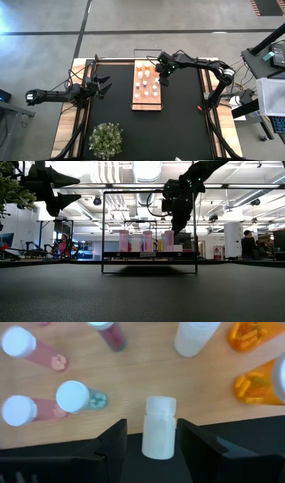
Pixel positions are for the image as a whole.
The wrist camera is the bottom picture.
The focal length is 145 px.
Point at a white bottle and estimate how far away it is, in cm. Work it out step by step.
Pixel: (159, 427)
Edges: (157, 458), (162, 396)
Size in the image = sqrt((162 - 157)**2 + (458 - 396)**2) = 62 px
True size ~ 6.1 cm
Depth = focal length * true size / size in the image = 145 * 6.1 / 62 = 14.3 cm
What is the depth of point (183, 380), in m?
0.173
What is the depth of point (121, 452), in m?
0.086
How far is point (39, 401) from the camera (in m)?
0.142
